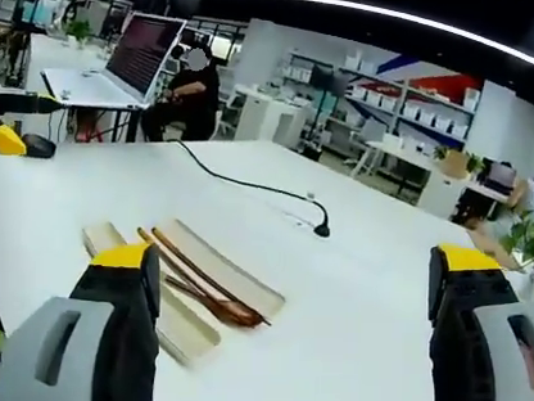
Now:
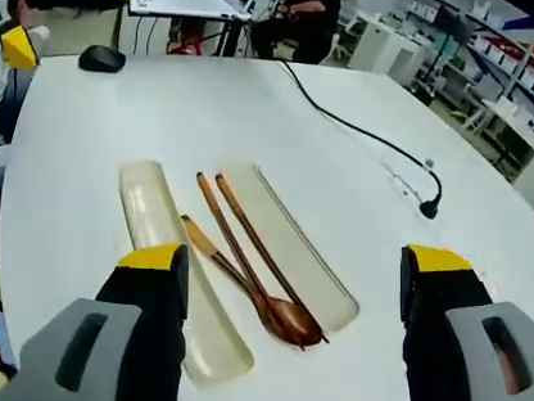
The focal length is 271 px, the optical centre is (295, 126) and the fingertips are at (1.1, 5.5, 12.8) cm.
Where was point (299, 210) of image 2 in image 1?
[219, 245]
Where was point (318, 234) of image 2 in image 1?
[239, 257]
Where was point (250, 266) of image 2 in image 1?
[196, 282]
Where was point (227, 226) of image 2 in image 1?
[171, 259]
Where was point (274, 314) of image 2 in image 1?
[223, 308]
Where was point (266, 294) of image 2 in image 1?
[213, 298]
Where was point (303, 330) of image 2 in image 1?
[250, 317]
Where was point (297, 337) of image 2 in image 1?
[247, 321]
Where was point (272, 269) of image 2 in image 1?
[211, 283]
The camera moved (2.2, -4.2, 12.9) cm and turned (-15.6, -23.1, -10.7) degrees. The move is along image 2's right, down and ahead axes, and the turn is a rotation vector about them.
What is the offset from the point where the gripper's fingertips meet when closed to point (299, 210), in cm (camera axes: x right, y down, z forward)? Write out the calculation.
In image 1: (219, 245)
Lens distortion: too large to triangulate
Estimated depth ≈ 33.6 cm
Right of the camera ≈ 0.5 cm
Down from the camera ≈ 10.7 cm
From the fingertips = (right, down, depth) − fingertips = (0.5, 10.7, 33.6) − (1.1, 5.5, 12.8) = (-0.6, 5.2, 20.8) cm
Between the fingers? no
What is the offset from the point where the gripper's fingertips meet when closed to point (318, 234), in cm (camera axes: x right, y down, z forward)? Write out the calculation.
In image 1: (239, 257)
Lens distortion: too large to triangulate
Estimated depth ≈ 31.5 cm
Right of the camera ≈ 2.9 cm
Down from the camera ≈ 13.3 cm
From the fingertips = (right, down, depth) − fingertips = (2.9, 13.3, 31.5) − (1.1, 5.5, 12.8) = (1.8, 7.8, 18.7) cm
Between the fingers? no
